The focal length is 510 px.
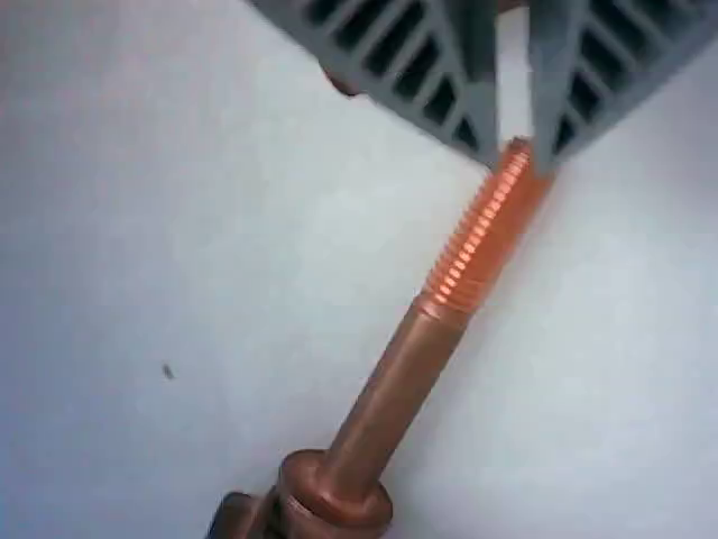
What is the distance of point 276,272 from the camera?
0.557 ft

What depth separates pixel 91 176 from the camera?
6.63 inches

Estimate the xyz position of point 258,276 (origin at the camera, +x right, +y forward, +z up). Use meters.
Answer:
(-0.029, 0.168, -0.005)

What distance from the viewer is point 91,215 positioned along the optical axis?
165mm

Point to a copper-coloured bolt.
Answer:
(410, 358)

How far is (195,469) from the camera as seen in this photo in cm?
15.0

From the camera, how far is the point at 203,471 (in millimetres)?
150

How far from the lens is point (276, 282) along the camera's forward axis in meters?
0.169

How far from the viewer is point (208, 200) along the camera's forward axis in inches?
6.81

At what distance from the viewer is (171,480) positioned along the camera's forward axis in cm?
14.8
